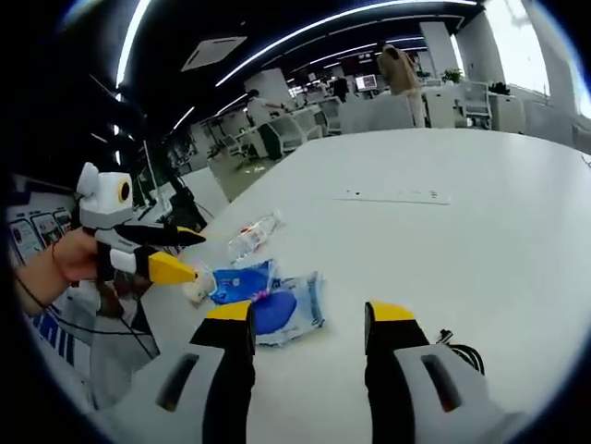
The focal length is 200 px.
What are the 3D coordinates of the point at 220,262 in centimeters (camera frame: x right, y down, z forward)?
(-22.0, 11.9, 46.1)

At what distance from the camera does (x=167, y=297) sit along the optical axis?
40.8 cm

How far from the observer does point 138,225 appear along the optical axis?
18.9 centimetres

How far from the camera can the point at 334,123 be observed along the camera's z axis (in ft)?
8.325

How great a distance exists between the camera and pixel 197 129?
4432mm

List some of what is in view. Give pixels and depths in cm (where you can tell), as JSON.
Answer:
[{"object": "packet", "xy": [268, 305], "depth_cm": 29.7}, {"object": "cable", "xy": [462, 353]}, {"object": "bottle", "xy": [251, 236], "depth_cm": 42.6}]

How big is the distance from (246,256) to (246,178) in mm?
3398

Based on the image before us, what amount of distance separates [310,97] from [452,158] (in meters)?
3.428

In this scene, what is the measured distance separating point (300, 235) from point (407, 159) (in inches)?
16.64

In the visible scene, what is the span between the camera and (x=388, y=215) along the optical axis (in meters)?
0.386

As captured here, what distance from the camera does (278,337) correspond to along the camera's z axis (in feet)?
0.805

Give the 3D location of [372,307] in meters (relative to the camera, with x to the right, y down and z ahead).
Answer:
(0.035, 0.048, 0.091)

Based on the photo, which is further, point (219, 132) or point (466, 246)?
point (219, 132)

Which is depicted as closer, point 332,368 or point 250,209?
point 332,368

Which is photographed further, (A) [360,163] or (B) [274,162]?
(B) [274,162]

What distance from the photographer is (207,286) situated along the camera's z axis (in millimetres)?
356

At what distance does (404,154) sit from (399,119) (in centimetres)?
47.3

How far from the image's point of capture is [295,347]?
234 millimetres
